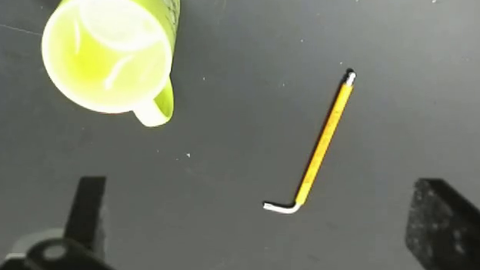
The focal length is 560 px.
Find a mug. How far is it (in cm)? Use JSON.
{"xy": [111, 28], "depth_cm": 45.1}
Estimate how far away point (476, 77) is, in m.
0.455
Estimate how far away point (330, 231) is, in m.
0.563
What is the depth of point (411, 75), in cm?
46.0
